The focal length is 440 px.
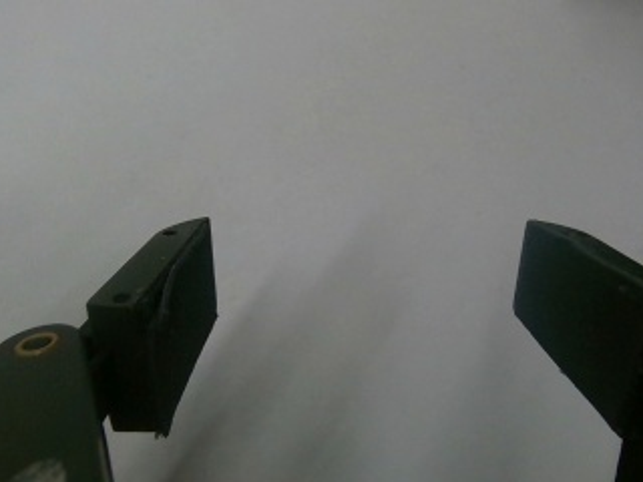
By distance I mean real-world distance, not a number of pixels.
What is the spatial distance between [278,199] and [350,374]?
6.4cm

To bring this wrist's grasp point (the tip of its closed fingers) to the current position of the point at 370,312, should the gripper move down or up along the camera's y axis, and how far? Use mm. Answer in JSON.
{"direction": "down", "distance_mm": 21}

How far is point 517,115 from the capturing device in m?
0.193

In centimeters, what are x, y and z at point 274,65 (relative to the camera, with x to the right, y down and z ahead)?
(-2.0, -7.3, 18.2)

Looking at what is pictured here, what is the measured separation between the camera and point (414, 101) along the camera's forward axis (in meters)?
0.186

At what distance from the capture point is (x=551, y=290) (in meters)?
0.091

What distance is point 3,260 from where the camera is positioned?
12.9 centimetres

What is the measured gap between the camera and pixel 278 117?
17.0cm

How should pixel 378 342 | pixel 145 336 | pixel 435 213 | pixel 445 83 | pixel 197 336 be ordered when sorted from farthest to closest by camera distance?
pixel 445 83 > pixel 435 213 > pixel 378 342 > pixel 197 336 > pixel 145 336

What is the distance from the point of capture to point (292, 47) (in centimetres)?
18.9

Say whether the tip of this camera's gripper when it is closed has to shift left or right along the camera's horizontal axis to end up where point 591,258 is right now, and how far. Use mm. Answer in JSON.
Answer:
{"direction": "right", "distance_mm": 40}

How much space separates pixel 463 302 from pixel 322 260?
5.0cm

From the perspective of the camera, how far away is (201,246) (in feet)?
0.294

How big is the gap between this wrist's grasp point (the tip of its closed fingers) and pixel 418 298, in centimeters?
4.4

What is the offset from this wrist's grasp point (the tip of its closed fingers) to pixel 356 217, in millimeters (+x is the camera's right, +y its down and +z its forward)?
(3, -10, 43)

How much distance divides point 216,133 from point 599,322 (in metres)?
0.134

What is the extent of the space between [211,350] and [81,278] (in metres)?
0.045

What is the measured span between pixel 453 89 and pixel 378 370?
13.0 centimetres

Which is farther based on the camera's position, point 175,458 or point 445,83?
point 445,83

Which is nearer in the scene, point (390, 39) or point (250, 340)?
point (250, 340)

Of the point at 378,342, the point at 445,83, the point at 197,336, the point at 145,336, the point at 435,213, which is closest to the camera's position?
the point at 145,336

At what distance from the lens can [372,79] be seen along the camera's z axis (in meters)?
0.188

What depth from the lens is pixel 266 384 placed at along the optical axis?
0.126 m

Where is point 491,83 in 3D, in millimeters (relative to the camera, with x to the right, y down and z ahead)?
(78, -73, 200)

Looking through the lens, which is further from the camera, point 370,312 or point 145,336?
point 370,312

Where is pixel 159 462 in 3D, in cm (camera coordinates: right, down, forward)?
(-4.2, 5.8, 11.3)

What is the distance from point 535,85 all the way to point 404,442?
172mm
